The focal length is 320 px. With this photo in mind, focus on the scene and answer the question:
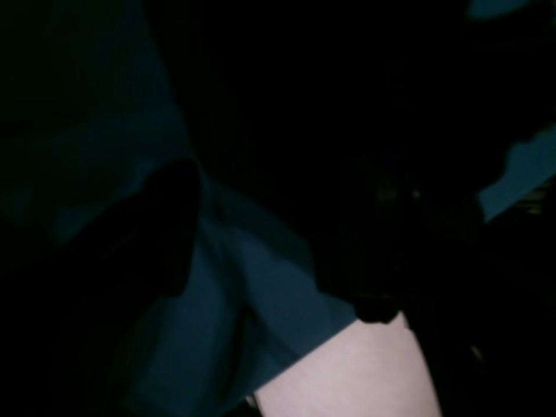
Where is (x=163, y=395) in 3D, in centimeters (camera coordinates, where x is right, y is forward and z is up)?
(-5.5, 15.0, -9.0)

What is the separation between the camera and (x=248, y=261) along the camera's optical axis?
173mm

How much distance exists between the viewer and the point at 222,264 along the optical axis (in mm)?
167

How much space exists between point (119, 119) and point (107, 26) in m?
0.044

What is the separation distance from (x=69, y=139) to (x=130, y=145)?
2.5cm

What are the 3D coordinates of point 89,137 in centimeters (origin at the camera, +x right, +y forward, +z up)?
(-8.6, 14.3, 3.2)

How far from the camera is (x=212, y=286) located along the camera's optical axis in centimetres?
16.4

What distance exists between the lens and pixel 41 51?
13.7 cm

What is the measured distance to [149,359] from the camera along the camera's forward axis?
0.486ft

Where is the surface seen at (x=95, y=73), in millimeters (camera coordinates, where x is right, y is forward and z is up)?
(-84, 146, 62)

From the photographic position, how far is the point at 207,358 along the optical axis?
16.0 cm

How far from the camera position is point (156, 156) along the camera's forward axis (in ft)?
0.513

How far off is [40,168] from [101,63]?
0.181ft

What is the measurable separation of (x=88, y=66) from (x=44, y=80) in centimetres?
1.9

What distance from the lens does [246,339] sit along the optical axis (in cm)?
17.0

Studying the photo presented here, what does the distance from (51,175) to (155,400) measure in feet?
0.372

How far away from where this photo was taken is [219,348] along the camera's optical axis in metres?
0.163
